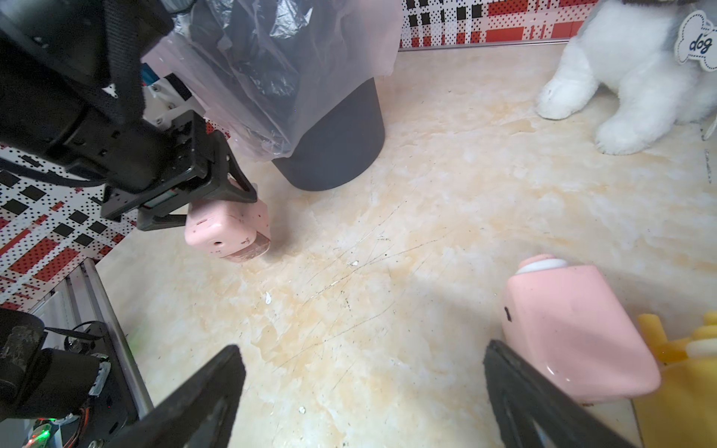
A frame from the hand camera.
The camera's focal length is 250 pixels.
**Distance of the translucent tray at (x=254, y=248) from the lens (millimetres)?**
About 294 millimetres from the camera.

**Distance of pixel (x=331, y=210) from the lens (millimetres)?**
About 371 millimetres from the camera.

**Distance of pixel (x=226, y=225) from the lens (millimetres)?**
About 250 millimetres from the camera.

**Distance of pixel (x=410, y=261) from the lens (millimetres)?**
About 285 millimetres from the camera.

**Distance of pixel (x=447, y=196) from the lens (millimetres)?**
About 319 millimetres from the camera.

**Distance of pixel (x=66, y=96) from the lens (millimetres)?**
About 157 millimetres from the camera.

